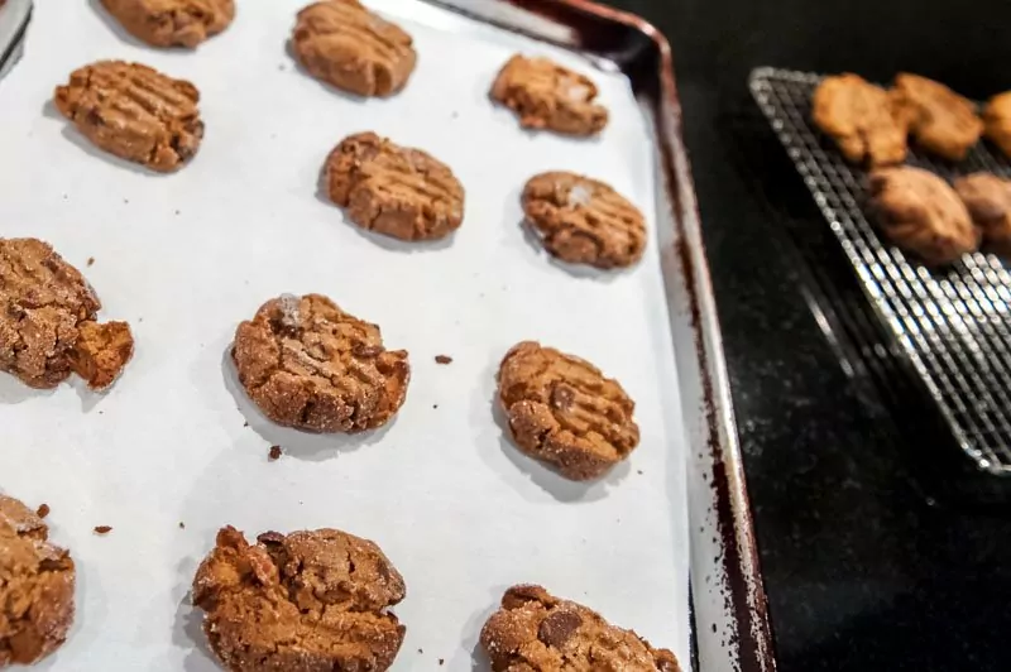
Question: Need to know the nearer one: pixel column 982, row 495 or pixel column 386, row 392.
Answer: pixel column 386, row 392

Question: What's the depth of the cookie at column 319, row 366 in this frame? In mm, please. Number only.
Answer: 463

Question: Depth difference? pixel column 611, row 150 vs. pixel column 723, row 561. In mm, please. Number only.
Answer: 118

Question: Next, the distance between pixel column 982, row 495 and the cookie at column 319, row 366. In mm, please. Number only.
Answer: 287

